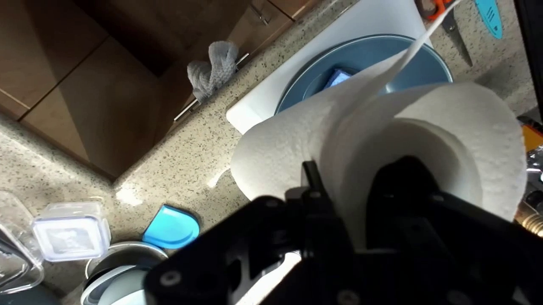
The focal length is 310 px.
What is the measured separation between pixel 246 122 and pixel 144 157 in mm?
205

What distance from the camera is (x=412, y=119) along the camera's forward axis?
0.506 ft

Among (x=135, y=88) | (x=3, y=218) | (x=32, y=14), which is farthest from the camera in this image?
(x=135, y=88)

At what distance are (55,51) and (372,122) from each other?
0.899 m

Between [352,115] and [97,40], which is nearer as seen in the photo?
[352,115]

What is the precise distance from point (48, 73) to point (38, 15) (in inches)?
9.84

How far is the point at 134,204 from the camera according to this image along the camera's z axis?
63.1 cm

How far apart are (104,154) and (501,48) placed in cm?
83.3

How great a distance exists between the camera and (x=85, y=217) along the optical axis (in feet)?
1.844

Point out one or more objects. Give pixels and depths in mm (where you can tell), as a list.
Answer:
- blue lid [172, 226]: 668 mm
- bowl [352, 54]

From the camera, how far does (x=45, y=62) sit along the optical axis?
722 mm

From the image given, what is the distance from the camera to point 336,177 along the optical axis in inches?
6.01

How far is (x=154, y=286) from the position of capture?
79mm

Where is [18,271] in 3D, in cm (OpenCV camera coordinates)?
(-46.2, 21.6, 56.4)

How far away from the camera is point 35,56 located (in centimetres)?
71.0

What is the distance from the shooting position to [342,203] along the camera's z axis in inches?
5.89

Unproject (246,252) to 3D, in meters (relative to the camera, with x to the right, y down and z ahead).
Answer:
(-0.009, 0.032, 0.101)

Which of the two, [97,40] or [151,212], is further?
[97,40]
